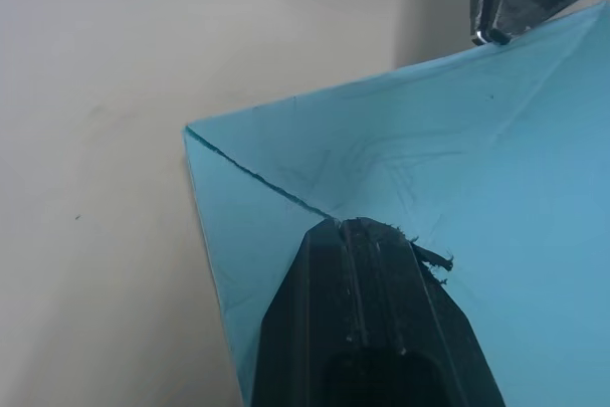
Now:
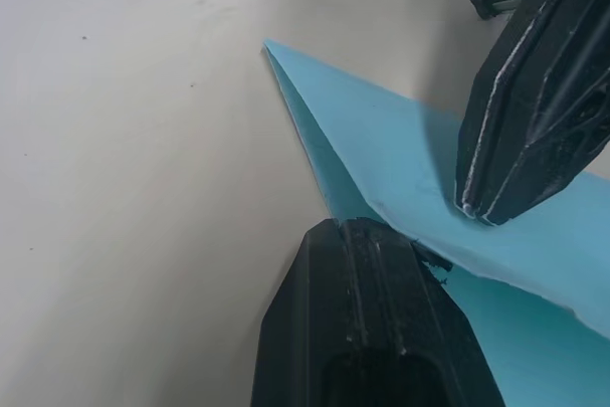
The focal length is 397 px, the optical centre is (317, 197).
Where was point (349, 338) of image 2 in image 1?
on the gripper
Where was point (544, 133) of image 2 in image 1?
moved
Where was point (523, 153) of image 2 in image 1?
moved
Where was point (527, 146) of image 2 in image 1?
moved
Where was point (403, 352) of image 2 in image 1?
on the gripper
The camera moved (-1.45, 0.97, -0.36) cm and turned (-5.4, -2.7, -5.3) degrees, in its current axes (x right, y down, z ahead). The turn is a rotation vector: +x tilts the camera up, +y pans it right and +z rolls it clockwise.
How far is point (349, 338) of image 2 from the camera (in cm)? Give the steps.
In image 1: it moves with the camera, so can't triangulate
Estimated depth ≈ 5.6 cm
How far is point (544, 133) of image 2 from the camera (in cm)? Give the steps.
In image 1: it moved, so can't triangulate
Estimated depth ≈ 7.8 cm
